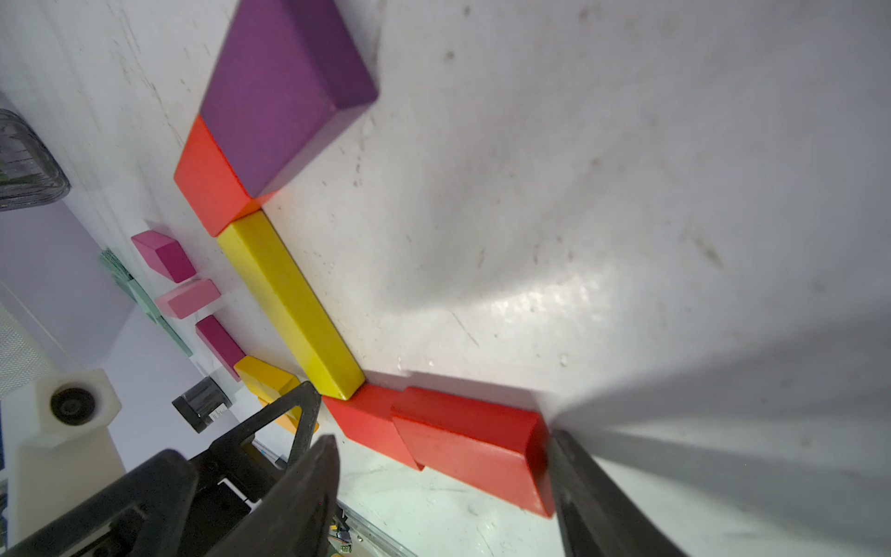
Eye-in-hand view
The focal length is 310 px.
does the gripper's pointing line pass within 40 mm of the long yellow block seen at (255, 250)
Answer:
No
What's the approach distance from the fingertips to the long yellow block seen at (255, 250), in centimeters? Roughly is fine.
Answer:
6 cm
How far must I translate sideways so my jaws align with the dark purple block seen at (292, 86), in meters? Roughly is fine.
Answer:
Left: 0.03 m
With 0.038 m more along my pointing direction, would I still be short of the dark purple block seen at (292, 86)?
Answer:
No
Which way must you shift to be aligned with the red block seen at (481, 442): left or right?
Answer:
Right
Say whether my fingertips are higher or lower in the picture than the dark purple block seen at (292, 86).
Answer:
Lower
